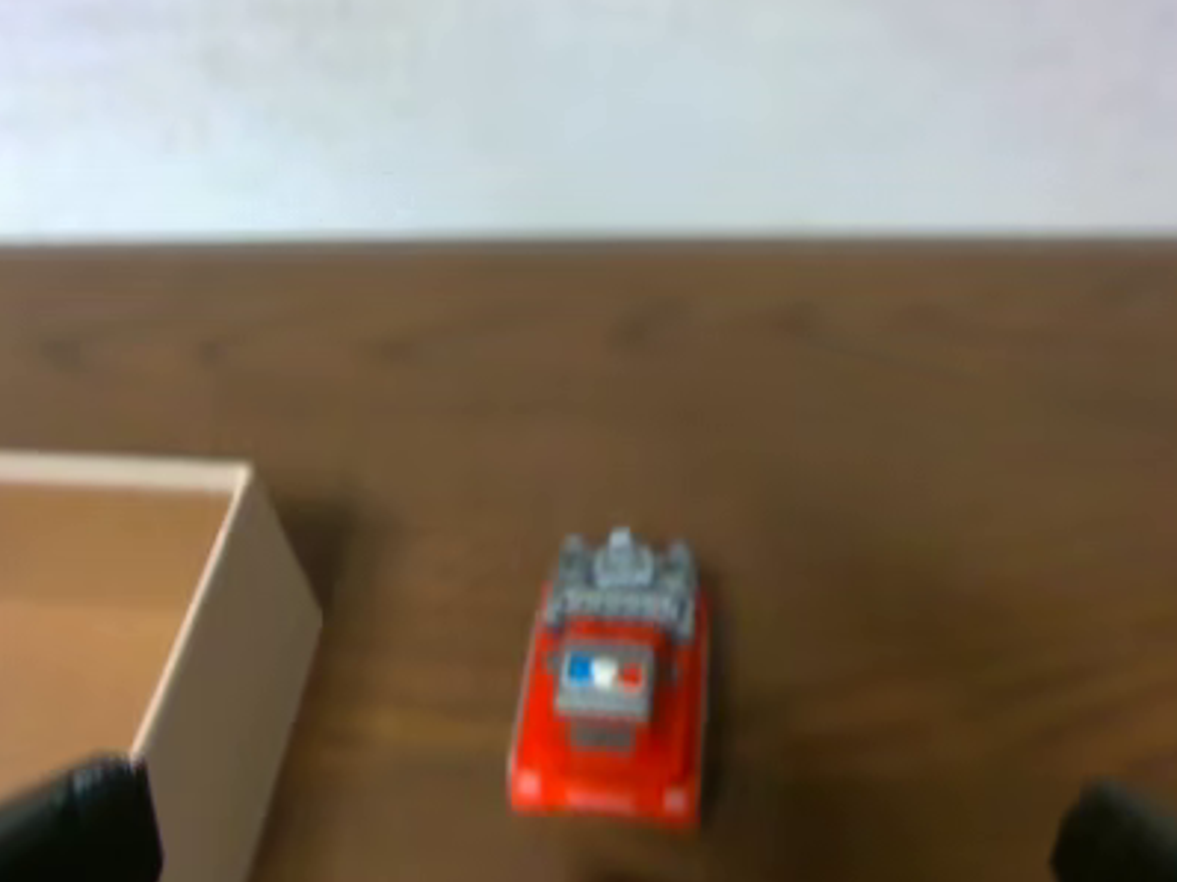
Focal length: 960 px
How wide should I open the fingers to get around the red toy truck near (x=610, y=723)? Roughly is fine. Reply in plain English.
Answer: To grasp the red toy truck near (x=610, y=723), the gripper must open about 64 millimeters.
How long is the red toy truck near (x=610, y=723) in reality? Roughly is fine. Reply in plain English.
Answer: The estimated length of the red toy truck near (x=610, y=723) is 101 millimeters.
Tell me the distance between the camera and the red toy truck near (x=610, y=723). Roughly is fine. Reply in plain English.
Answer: The picture puts the red toy truck near (x=610, y=723) at a depth of 308 millimeters.
